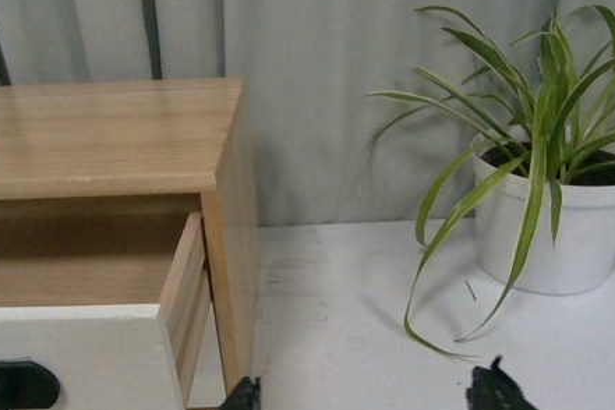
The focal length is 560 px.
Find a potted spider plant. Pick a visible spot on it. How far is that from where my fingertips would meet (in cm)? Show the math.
Where the fingertips would meet: pixel (338, 384), depth ≈ 10.0 cm
Potted spider plant: pixel (590, 168), depth ≈ 56.0 cm
Forward = object depth - fingertip depth = 56.0 - 10.0 = 46.0 cm
Right of the fingertips ≈ 29.3 cm
Down from the fingertips ≈ -11.5 cm
Distance = √(forward² + right² + down²) = √(46.0² + 29.3² + (-11.5)²) = 55.7 cm
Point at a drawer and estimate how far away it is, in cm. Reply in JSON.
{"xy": [85, 287], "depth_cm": 37.3}
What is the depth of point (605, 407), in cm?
44.1
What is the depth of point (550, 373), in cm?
47.6
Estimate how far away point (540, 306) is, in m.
0.557
